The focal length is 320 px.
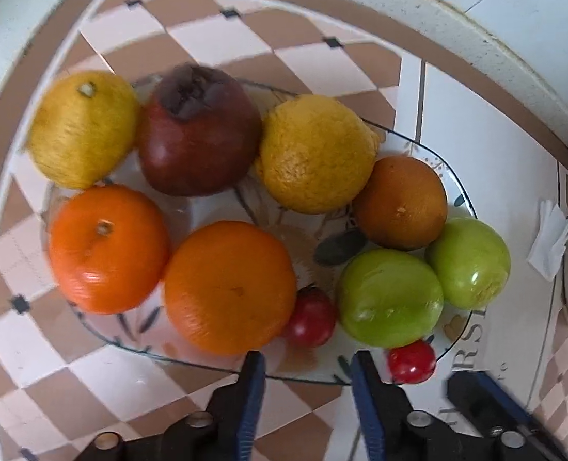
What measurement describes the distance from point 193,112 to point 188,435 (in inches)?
4.49

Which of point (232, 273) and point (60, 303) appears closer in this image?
point (232, 273)

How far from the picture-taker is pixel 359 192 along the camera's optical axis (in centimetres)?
16.5

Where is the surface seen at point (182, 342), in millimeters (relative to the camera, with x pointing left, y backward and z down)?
(55, -155, 58)

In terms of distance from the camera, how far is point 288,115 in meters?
0.14

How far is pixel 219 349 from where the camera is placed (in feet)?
0.43

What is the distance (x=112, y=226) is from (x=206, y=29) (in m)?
0.17

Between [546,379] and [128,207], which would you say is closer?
[128,207]

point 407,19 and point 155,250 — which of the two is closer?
point 155,250

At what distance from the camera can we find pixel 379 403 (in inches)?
3.15

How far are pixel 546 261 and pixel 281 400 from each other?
0.29 metres

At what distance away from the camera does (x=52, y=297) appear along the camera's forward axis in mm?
157

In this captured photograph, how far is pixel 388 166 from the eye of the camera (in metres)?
0.16

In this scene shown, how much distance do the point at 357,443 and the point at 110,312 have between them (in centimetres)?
19.0

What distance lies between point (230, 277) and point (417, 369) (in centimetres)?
12.0

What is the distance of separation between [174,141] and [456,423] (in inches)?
11.65

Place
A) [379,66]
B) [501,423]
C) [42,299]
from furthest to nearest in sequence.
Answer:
[379,66] → [42,299] → [501,423]

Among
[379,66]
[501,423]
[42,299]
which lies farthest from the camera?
[379,66]

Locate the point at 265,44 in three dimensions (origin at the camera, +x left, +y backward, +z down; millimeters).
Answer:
(16, -206, -139)

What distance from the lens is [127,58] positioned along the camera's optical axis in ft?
0.60

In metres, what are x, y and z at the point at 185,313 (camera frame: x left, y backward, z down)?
(0.042, -0.125, 0.034)

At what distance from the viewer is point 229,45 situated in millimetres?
200

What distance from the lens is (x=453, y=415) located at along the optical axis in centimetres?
21.0
